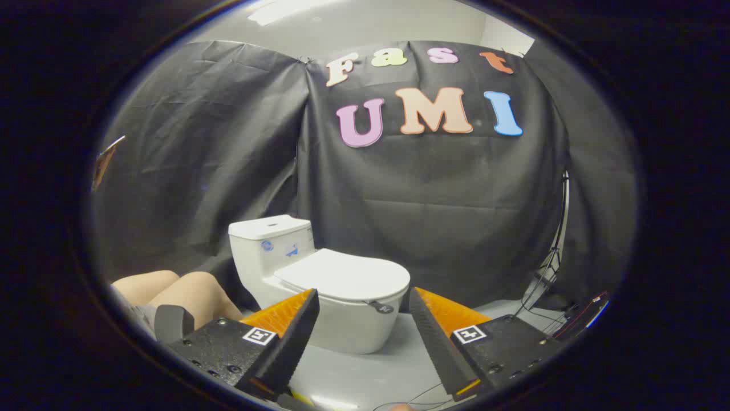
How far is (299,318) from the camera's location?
92 mm

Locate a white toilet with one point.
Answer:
(319, 274)
